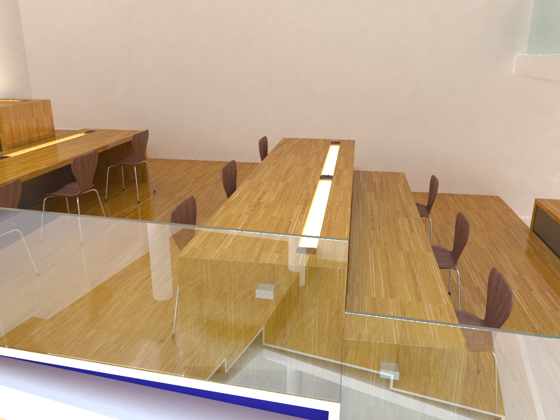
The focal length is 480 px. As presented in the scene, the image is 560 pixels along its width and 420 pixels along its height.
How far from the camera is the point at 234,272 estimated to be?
2076 millimetres

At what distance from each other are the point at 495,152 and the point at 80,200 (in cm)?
502

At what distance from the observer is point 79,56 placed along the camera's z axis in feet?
22.0

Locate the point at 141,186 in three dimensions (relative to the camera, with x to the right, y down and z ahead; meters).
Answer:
(-1.58, -0.27, 5.55)

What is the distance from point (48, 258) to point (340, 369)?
4.72 feet

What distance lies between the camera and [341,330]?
6.69 feet

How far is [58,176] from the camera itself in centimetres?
519

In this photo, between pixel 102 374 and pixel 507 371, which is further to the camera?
pixel 102 374

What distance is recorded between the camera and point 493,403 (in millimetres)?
1978

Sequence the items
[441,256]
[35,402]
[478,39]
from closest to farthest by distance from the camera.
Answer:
[35,402], [441,256], [478,39]

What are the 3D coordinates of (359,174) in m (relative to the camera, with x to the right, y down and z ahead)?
(0.81, -0.36, 4.93)

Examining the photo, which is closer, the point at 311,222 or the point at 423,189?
the point at 311,222

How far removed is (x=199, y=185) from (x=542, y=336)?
428cm

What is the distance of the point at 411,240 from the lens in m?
3.21

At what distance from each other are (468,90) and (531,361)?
4.86 m

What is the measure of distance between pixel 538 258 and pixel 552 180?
2274 mm

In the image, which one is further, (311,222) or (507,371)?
(311,222)

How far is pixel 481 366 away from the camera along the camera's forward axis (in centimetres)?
194

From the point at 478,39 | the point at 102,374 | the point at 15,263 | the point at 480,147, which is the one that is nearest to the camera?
the point at 15,263

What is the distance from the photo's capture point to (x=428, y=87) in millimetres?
6118

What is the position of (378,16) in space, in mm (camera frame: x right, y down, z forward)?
(1213, -2375, 5958)

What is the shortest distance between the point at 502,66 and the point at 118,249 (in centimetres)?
543

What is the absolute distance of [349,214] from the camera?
2751 mm
